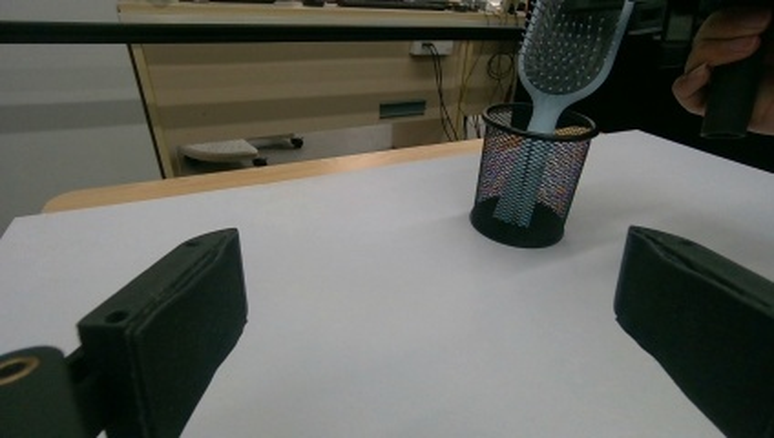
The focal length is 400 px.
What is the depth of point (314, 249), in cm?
31.3
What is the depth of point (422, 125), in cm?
170.1
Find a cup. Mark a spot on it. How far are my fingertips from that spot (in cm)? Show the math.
Where the fingertips would meet: at (421, 245), depth ≈ 11.4 cm
Cup: at (533, 161), depth ≈ 29.1 cm
Ahead = object depth - fingertip depth = 29.1 - 11.4 = 17.7 cm
Right of the fingertips ≈ 9.8 cm
Down from the fingertips ≈ -5.0 cm
Total distance = √(ahead² + right² + down²) = √(17.7² + 9.8² + (-5.0)²) = 20.8 cm
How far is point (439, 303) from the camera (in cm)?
26.4
